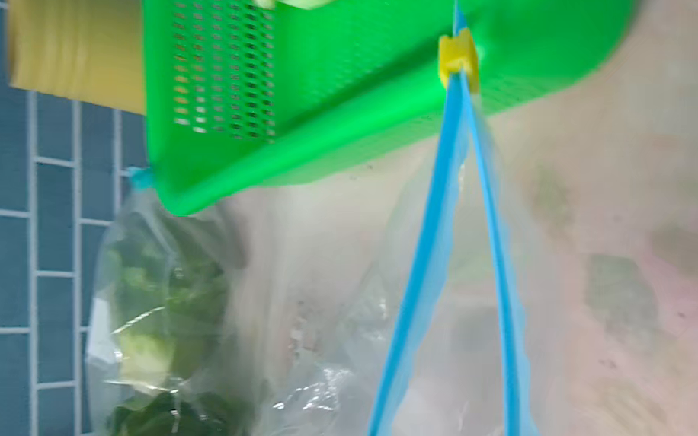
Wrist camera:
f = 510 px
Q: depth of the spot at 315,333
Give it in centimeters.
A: The spot at 315,333 sits about 42.5cm away.
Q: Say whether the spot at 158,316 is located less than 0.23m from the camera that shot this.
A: No
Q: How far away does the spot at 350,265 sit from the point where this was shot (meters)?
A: Maybe 0.387m.
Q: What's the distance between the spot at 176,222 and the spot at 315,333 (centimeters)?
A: Around 17.2cm.
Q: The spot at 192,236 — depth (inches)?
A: 20.7in or so.
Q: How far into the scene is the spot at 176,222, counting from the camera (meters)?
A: The depth is 0.519m.
